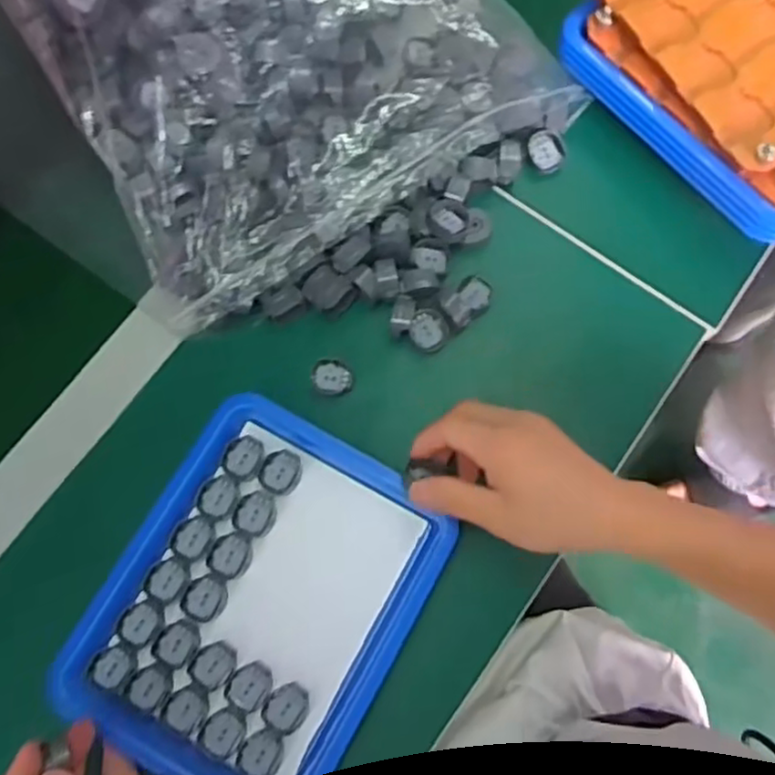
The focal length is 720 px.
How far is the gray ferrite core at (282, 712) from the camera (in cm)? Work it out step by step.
Opposite edges: (301, 686), (270, 728)
Actual span ≈ 3.2 cm
Span in pixels = √((301 - 270)² + (728 - 686)²) = 52 px
Depth = focal length · actual span / span in pixels = 720 · 3.2 / 52 = 44.3 cm
